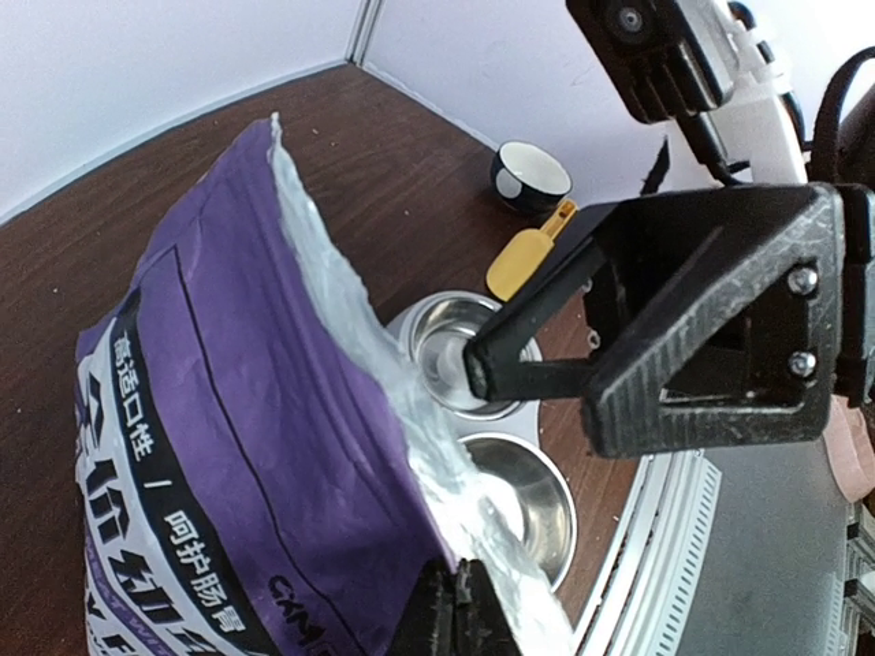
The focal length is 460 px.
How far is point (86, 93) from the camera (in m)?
0.353
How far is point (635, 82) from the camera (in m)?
0.115
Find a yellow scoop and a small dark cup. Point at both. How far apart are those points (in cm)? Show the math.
Yellow scoop: pixel (524, 253), depth ~ 53.3 cm
Small dark cup: pixel (529, 181), depth ~ 59.1 cm
Offset across the image ~ 11.5 cm
Depth offset = 59.1 - 53.3 = 5.8 cm
Straight-line distance = sqrt(offset across the image**2 + depth offset**2) = sqrt(11.5**2 + 5.8**2) = 12.9 cm
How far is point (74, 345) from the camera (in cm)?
31.1
